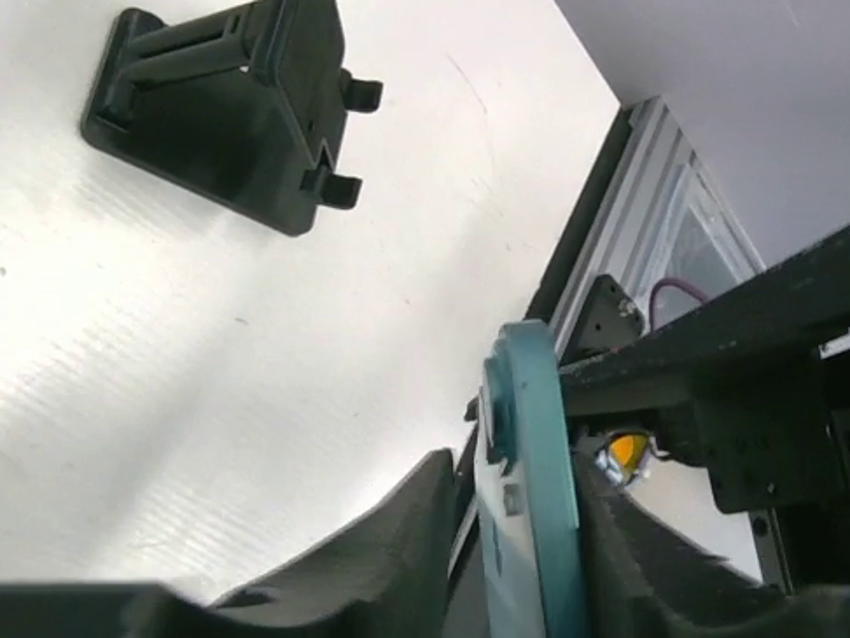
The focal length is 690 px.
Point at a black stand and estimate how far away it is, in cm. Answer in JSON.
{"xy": [229, 102], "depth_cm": 34.3}
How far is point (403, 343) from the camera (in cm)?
42.5
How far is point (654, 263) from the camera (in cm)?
63.4
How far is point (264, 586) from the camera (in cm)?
7.7
